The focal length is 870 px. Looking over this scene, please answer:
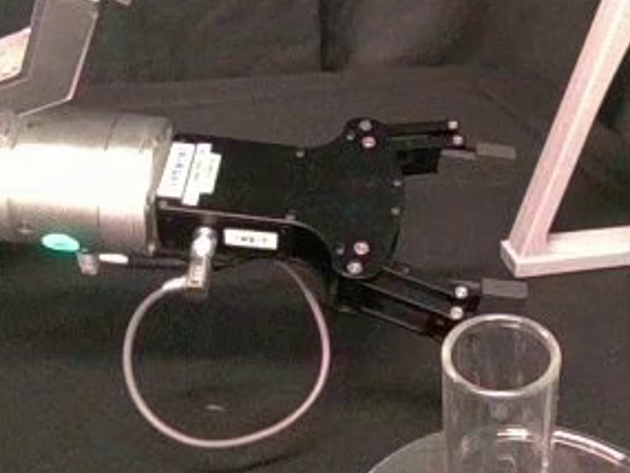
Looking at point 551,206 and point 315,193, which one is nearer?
point 315,193

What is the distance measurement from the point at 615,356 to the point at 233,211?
231mm

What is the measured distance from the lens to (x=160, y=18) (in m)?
0.743

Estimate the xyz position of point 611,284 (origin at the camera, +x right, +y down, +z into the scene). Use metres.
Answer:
(0.177, 0.029, 0.506)

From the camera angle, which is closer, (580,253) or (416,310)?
(416,310)

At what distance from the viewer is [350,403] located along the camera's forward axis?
414 millimetres

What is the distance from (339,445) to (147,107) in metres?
0.420

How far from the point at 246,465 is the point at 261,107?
0.404m

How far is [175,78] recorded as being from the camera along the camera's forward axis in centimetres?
77.4

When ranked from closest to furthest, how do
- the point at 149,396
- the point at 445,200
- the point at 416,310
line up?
the point at 416,310 < the point at 149,396 < the point at 445,200

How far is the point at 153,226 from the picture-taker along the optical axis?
0.353 meters

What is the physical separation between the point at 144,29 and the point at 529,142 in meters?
0.334

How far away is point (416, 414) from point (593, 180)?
285mm

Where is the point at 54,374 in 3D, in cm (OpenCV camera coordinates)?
(-12.2, 6.5, 43.4)

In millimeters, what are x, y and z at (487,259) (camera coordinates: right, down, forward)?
(105, 14, 523)

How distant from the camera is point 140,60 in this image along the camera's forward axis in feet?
2.494

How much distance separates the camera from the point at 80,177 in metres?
0.342

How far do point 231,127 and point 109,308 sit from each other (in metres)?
0.255

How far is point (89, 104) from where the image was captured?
2.408 feet

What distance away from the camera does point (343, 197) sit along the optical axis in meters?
0.356

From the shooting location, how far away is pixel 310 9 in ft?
2.486

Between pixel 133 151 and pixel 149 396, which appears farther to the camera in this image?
pixel 149 396

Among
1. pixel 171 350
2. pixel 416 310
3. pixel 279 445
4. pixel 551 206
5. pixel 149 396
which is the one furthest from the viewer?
pixel 551 206
